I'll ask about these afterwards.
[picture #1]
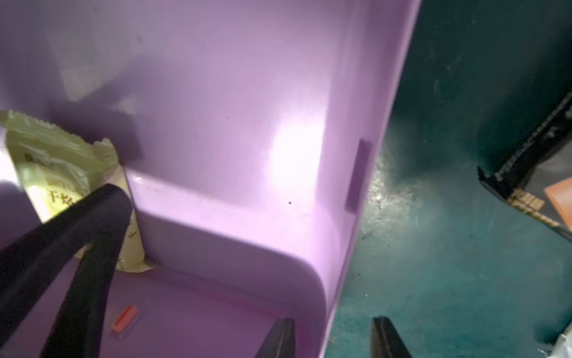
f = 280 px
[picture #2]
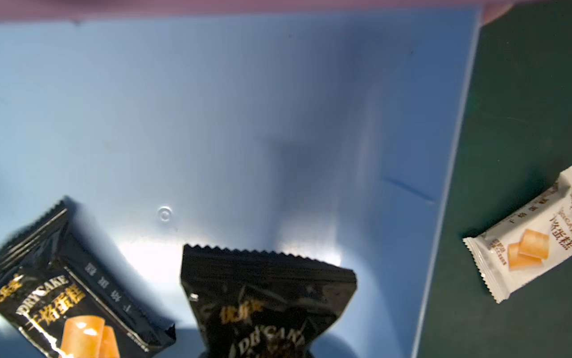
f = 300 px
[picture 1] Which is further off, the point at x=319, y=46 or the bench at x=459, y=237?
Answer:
bench at x=459, y=237
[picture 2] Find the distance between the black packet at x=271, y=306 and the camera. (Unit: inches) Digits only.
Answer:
3.8
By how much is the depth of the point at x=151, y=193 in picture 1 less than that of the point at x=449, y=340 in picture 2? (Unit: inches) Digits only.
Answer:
4.0
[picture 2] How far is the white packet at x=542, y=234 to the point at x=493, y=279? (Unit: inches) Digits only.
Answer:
1.7
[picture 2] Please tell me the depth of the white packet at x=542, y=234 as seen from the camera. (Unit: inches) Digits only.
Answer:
9.4
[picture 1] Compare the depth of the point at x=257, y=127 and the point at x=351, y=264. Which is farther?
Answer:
point at x=351, y=264
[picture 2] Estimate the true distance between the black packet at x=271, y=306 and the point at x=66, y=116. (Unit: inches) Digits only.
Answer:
5.1
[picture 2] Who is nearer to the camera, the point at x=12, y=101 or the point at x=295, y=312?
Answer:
point at x=295, y=312
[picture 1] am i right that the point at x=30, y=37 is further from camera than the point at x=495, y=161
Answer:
yep
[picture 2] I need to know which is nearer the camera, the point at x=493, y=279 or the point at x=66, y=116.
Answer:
point at x=66, y=116
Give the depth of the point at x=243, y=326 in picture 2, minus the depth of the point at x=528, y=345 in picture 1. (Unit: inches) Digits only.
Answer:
-1.4
